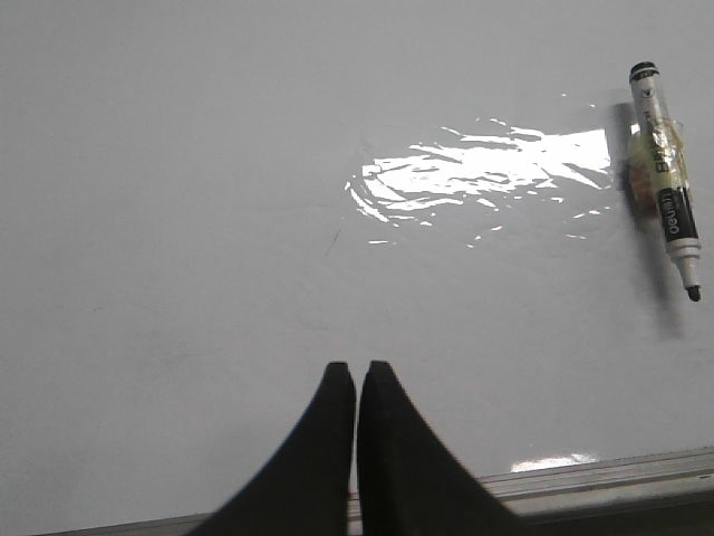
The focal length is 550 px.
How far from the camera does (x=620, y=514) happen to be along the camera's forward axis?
232mm

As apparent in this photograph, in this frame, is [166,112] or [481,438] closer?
[481,438]

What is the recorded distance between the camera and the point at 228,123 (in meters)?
0.314

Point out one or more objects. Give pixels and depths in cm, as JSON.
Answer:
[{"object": "marker", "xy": [667, 178], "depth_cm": 27.4}]

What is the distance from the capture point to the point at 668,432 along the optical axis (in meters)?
0.242

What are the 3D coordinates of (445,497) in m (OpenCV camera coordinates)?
(0.011, 0.031, 0.069)

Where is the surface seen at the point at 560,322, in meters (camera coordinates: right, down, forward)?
(0.096, 0.036, 0.261)

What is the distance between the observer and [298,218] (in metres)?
0.289

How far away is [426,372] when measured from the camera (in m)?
0.255

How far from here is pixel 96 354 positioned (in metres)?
0.265

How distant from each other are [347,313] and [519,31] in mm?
205

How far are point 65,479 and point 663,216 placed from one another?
0.302 m

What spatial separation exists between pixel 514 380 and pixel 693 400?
7.8 centimetres

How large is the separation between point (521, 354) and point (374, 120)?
15.0 cm

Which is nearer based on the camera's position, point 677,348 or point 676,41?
point 677,348

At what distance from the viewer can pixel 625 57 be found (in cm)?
32.5

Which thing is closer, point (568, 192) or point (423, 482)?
point (423, 482)

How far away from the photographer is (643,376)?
0.251 meters
